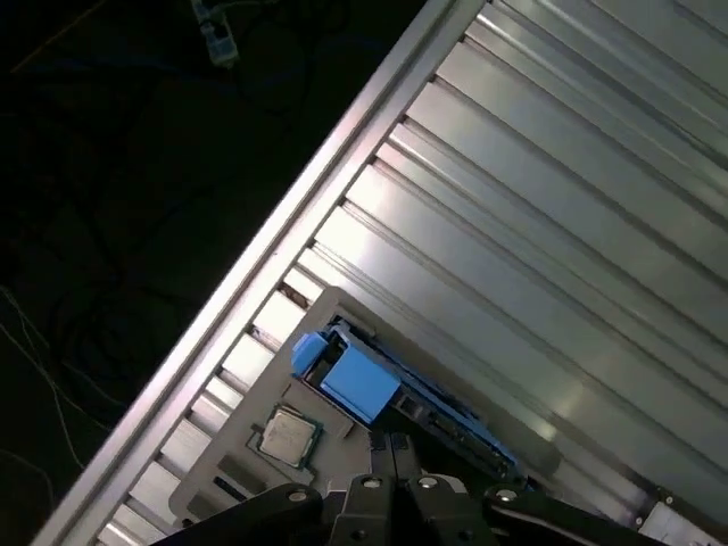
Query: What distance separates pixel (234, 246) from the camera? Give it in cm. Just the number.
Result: 114.8
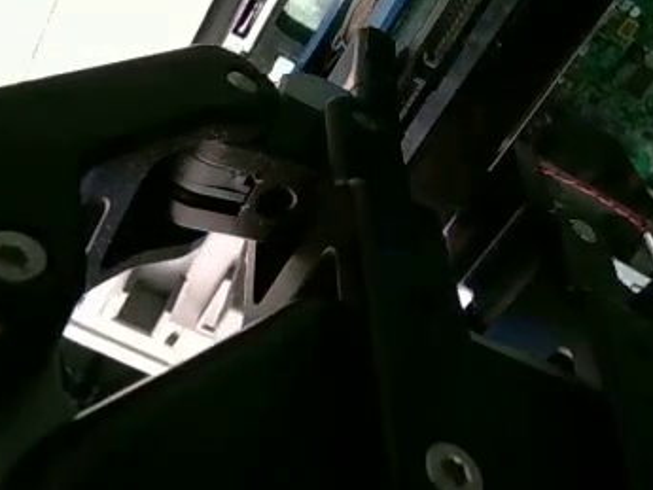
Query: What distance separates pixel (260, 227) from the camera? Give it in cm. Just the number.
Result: 11.2
